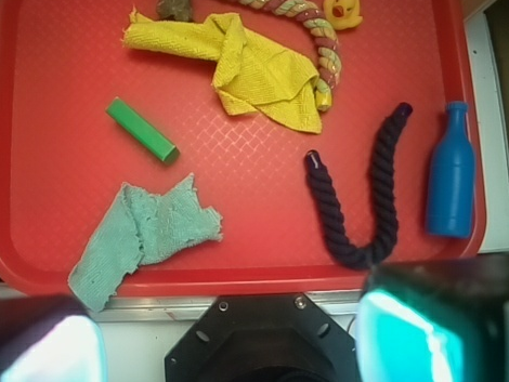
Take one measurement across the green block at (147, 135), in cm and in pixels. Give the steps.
Physical size ≈ 6.7 cm
Edge pixels: (111, 104), (175, 159)
Size in the image = sqrt((175 - 111)^2 + (159 - 104)^2) = 84 px
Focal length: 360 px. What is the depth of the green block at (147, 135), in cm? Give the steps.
Depth = focal length * physical size / size in the image = 360 * 6.7 / 84 = 28.7 cm
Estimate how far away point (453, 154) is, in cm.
27.9
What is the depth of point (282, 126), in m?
0.298
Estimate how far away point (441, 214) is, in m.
0.279
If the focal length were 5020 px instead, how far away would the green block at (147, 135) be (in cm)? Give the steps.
Depth = focal length * physical size / size in the image = 5020 * 6.7 / 84 = 400.4 cm
